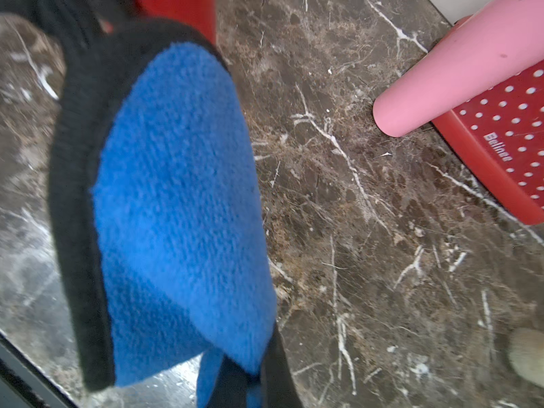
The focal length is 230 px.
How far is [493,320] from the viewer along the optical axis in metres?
0.349

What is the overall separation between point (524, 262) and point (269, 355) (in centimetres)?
48.9

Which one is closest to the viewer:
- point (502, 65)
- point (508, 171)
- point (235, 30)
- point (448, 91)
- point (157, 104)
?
point (157, 104)

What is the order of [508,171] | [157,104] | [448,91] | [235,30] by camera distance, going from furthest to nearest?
1. [508,171]
2. [235,30]
3. [448,91]
4. [157,104]

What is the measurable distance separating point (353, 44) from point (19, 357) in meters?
0.532

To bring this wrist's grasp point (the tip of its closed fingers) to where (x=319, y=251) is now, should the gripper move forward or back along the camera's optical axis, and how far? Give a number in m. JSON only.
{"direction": "forward", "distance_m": 0.197}

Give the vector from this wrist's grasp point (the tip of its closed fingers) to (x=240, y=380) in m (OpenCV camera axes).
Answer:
(-0.002, -0.001, -0.027)

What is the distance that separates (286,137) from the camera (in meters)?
0.302

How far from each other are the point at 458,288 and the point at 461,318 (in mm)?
36

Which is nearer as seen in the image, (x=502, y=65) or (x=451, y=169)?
(x=502, y=65)

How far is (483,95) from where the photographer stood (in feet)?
0.978

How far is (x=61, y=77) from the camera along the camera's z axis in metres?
0.237

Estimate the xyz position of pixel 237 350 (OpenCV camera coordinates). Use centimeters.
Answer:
(-1.1, 4.1, 6.8)

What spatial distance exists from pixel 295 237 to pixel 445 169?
25.9 centimetres

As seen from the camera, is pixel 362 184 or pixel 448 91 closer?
pixel 448 91

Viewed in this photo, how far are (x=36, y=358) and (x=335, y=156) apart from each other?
0.385 meters

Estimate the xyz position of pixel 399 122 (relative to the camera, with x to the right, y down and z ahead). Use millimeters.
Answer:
(165, -100, 314)

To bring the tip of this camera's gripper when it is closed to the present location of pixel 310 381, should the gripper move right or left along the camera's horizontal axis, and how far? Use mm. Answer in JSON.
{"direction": "right", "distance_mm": 50}

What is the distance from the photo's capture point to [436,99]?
268mm

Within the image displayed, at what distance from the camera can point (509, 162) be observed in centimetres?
32.6

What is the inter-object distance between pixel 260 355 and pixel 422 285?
333 millimetres

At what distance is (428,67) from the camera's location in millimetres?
262

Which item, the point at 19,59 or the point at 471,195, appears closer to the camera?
the point at 19,59

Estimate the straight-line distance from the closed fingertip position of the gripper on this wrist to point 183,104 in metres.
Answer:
0.085

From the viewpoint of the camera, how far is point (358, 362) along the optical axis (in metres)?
0.286

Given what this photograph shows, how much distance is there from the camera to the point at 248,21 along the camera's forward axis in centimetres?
31.0

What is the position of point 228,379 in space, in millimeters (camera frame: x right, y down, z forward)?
(-13, 48, 67)
